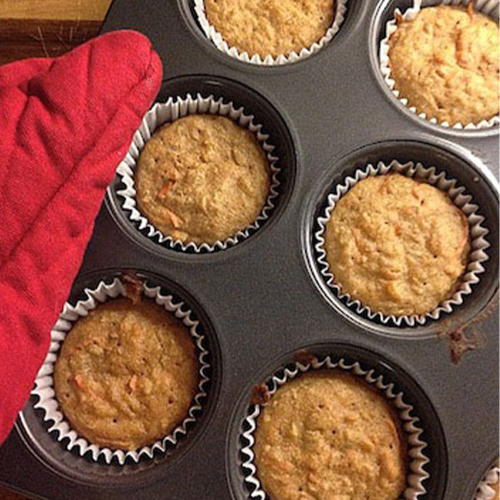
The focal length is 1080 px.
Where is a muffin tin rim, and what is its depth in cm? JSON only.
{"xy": [155, 460], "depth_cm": 37.2}
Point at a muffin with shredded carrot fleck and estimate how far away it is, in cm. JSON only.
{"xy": [127, 374], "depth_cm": 37.9}
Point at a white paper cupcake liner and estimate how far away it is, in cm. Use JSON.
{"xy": [52, 355], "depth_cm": 38.3}
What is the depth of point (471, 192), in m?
0.38
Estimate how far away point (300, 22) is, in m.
0.41
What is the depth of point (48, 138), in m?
0.34
